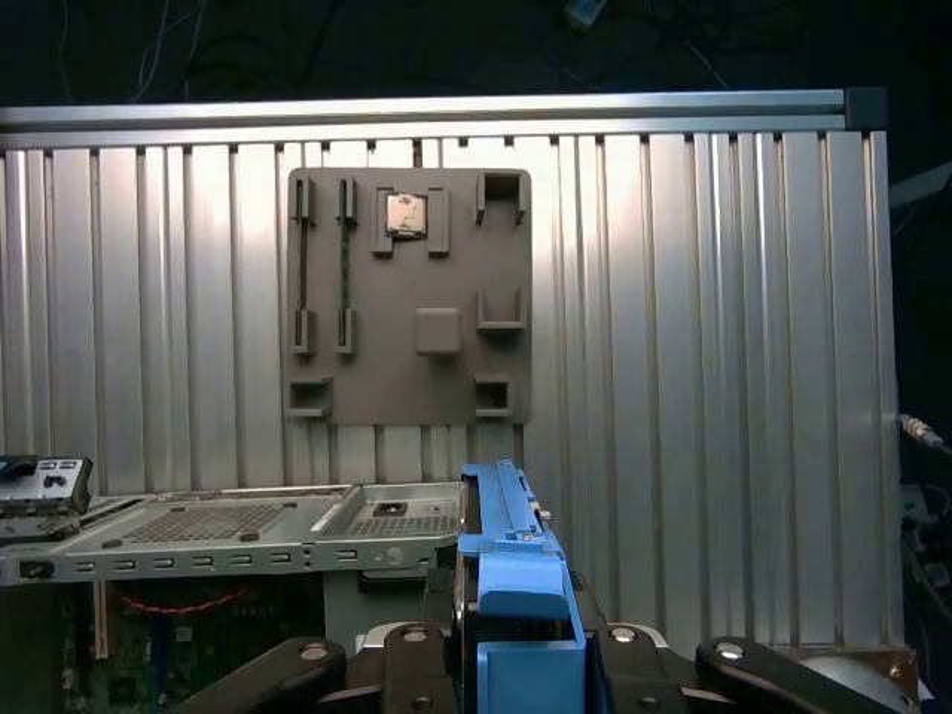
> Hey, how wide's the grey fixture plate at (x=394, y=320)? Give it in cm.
About 20.1 centimetres
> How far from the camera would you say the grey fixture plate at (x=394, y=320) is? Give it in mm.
About 498 millimetres
